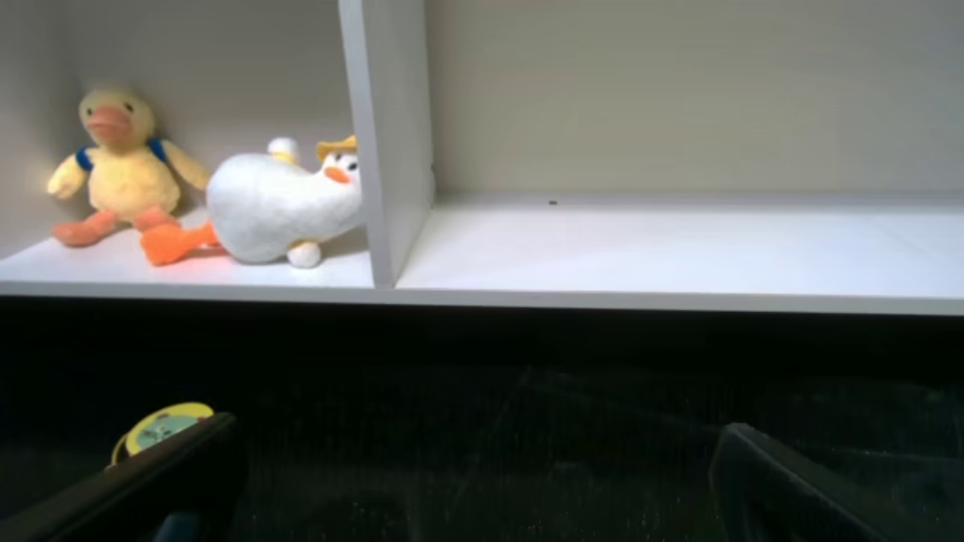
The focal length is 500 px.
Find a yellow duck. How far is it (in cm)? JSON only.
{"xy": [116, 163], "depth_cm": 39.9}
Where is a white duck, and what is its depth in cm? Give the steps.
Pixel: (279, 204)
Edges: (249, 154), (253, 262)
Span in the image = √((253 − 249)² + (262 − 154)²) = 108 px
Actual span ≈ 7.7 cm
Distance = focal length × actual span / span in the image = 500 × 7.7 / 108 = 35.6 cm
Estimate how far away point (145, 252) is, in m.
0.36
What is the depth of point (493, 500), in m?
0.28
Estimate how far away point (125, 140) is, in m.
0.40
